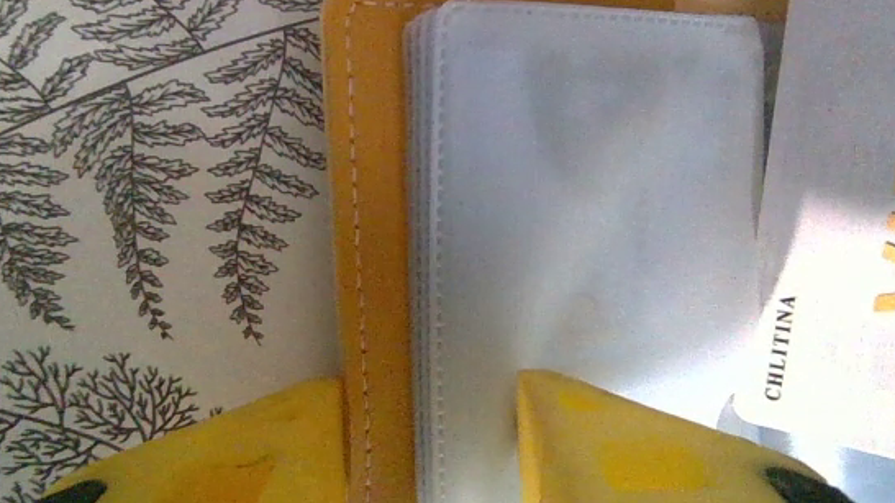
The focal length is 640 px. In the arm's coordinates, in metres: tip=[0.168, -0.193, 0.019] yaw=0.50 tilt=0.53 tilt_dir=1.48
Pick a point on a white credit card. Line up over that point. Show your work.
White credit card: pixel (849, 254)
Going straight down, the gripper lands at: (432, 406)
Error right in the picture ≈ 0.063 m
Error up in the picture ≈ 0.020 m
Picture right, in the arm's axes = (cos(yaw), sin(yaw)) = (cos(0.50), sin(0.50)) = (0.878, 0.479)
Picture up, in the arm's axes = (-sin(yaw), cos(yaw)) = (-0.479, 0.878)
Move = error right × picture right + error up × picture up = 0.063 × (0.878, 0.479) + 0.020 × (-0.479, 0.878) = (0.046, 0.048) m
New position = tip + move = (0.168, -0.193) + (0.046, 0.048) = (0.214, -0.145) m
Length of the move = √(0.046² + 0.048²) = 0.066 m
Lined up before moving (within 0.02 m)? 0.066 ≥ 0.02, so no
